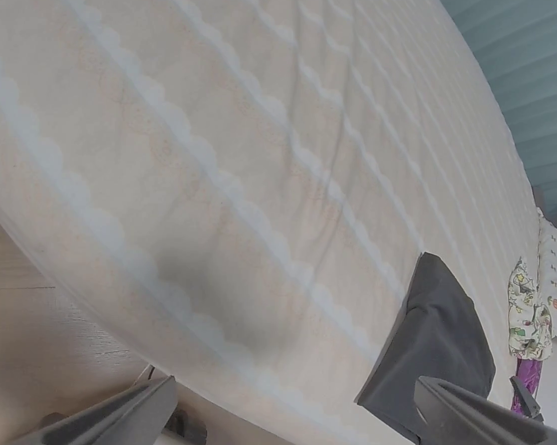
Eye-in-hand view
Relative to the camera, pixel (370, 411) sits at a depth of 19.2 cm.
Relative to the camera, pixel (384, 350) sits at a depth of 22.4 cm.
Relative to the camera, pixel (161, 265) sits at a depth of 14.5 cm.
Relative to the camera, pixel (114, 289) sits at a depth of 13.6 cm.
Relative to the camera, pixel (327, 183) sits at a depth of 22.3 cm.
